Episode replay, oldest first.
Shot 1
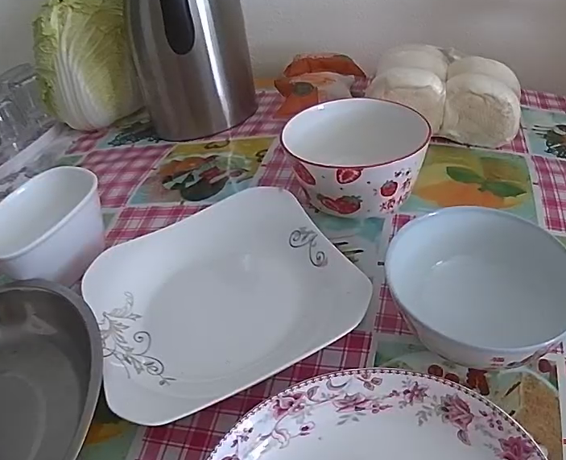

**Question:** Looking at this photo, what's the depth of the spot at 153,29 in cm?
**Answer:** 48.4 centimeters.

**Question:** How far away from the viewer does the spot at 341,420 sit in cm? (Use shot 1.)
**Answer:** 24.3 centimeters.

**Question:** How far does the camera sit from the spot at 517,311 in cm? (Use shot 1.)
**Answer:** 26.2 centimeters.

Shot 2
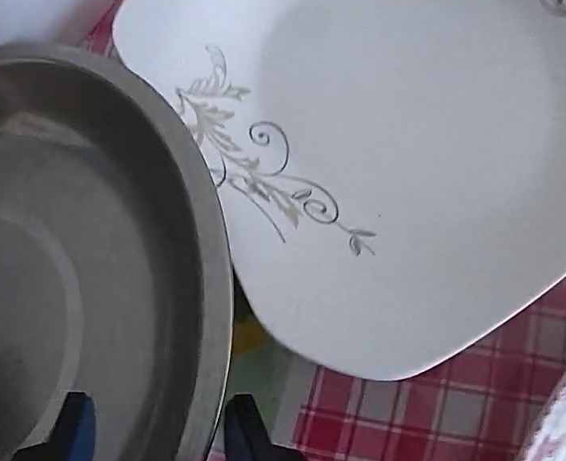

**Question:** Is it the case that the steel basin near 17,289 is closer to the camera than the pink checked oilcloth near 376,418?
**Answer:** Nope.

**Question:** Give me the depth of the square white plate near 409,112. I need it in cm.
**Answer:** 15.9 centimeters.

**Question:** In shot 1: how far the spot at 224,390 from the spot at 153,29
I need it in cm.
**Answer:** 39.3 centimeters.

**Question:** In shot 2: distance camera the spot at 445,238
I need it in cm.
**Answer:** 14.0 centimeters.

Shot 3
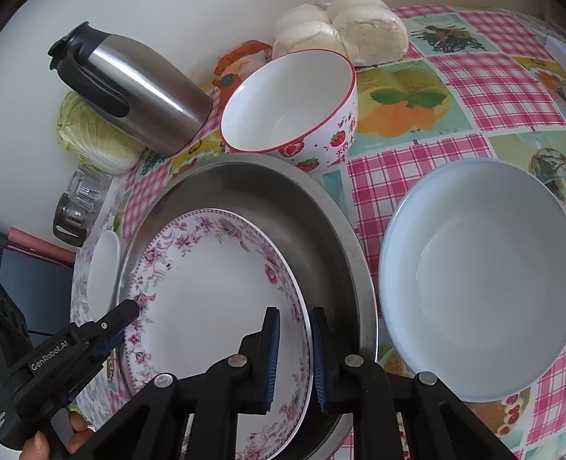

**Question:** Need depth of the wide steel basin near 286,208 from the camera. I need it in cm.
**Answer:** 14.8 centimeters.

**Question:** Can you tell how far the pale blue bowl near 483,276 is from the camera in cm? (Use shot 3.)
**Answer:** 9.5 centimeters.

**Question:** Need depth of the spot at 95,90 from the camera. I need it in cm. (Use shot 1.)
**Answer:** 56.6 centimeters.

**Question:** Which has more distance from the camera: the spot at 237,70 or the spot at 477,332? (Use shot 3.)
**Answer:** The spot at 237,70.

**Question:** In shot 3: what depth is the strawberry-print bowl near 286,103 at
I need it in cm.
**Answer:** 21.4 centimeters.

